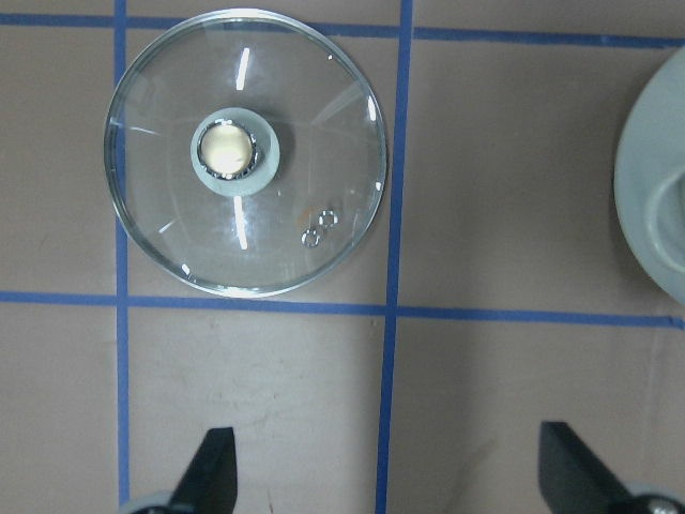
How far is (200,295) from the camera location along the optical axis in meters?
0.440

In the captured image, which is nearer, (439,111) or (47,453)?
(439,111)

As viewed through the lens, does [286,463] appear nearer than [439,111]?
No

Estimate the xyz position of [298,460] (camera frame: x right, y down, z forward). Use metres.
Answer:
(-0.045, 0.189, 0.456)

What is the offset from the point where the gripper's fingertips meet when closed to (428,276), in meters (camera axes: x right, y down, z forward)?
(0.060, -0.040, 0.275)

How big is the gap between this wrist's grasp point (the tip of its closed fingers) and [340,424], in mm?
307

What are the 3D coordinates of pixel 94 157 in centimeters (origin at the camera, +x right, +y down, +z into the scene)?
(-21.8, -8.5, 42.7)

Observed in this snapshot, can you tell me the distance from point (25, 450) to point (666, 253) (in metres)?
0.553

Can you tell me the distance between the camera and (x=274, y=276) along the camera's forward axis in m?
0.437

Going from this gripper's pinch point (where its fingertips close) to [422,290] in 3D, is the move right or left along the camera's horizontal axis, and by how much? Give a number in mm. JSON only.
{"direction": "right", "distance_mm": 54}

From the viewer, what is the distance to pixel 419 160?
0.424m

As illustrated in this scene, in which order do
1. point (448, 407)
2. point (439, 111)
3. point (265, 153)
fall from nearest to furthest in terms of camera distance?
point (265, 153) → point (439, 111) → point (448, 407)

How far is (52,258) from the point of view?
1.435 feet

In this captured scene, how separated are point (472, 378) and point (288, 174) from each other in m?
0.244

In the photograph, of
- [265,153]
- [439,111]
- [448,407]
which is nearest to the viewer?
[265,153]

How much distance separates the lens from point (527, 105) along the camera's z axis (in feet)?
1.369

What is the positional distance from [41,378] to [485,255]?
1.363 ft

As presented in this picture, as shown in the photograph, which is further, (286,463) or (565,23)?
(286,463)

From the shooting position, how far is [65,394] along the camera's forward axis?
1.481ft

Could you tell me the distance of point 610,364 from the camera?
1.450 ft

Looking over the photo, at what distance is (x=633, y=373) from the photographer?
17.43 inches

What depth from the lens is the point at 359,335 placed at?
442mm

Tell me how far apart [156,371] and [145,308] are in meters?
0.058

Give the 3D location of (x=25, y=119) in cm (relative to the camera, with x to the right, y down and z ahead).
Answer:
(-27.7, -11.8, 42.4)

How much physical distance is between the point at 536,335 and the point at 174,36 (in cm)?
40.3

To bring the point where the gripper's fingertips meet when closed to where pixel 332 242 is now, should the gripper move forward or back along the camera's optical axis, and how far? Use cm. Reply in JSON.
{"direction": "forward", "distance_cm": 27.3}

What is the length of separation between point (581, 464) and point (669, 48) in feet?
1.390
